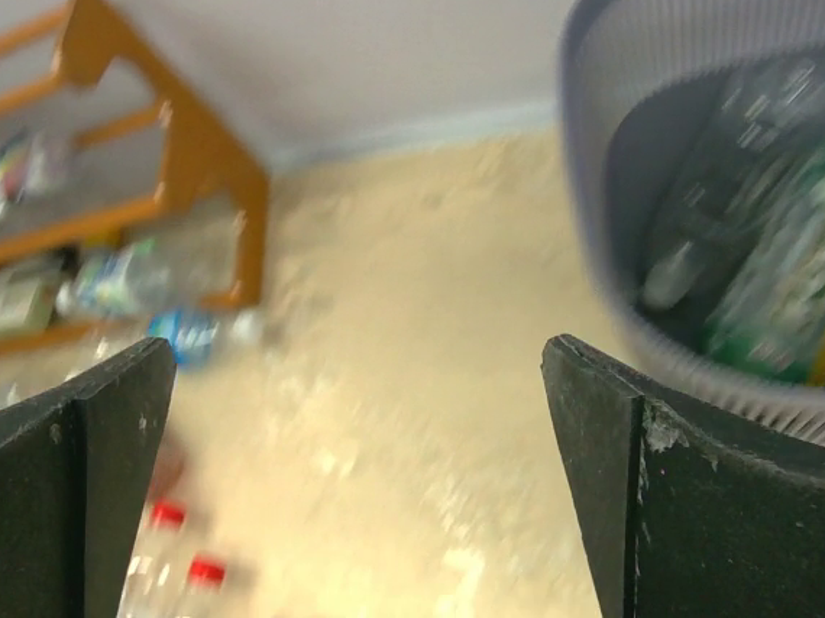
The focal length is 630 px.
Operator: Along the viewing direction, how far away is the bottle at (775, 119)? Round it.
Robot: 36cm.
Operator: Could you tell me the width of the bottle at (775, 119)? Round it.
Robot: 6cm.
